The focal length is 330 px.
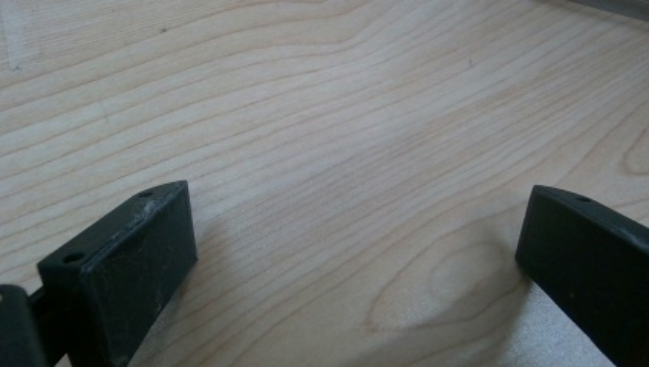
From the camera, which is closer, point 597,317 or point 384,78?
point 597,317

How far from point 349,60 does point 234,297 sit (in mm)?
94

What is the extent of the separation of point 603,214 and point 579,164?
2.17 inches

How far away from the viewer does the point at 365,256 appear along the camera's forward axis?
0.097m

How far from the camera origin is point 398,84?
12.4 cm

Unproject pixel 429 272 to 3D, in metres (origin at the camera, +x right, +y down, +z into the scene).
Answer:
(0.030, 0.026, 0.095)

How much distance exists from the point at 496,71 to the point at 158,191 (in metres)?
0.125

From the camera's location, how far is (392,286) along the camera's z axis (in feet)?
0.306

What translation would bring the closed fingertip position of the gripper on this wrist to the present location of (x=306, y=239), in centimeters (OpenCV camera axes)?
(-1.5, 0.9, -1.4)

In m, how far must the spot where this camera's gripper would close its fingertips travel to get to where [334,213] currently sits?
0.013

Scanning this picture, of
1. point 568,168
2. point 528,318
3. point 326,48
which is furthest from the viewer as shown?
point 326,48

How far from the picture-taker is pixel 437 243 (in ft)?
0.324

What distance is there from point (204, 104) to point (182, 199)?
50 millimetres

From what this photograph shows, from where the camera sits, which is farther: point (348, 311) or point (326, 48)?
point (326, 48)

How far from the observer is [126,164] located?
4.28 inches

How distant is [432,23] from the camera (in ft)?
0.452

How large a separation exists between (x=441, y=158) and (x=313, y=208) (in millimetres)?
46

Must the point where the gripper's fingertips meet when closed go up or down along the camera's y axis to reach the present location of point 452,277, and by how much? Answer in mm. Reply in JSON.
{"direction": "down", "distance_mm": 19}

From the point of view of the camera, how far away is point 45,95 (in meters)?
0.119

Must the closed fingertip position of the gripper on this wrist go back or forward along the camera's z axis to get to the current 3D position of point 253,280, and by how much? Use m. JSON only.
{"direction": "back", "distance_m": 0.020}

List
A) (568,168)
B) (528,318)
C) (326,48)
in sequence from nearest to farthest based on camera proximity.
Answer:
(528,318)
(568,168)
(326,48)

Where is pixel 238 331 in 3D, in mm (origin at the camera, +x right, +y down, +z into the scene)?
(-23, 39, 88)

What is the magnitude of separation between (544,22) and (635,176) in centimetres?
7.3

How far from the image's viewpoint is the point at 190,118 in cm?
11.7

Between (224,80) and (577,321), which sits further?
(224,80)

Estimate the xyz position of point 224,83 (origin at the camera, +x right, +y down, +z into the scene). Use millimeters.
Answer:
(-37, -37, 123)

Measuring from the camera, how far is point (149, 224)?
0.225 ft
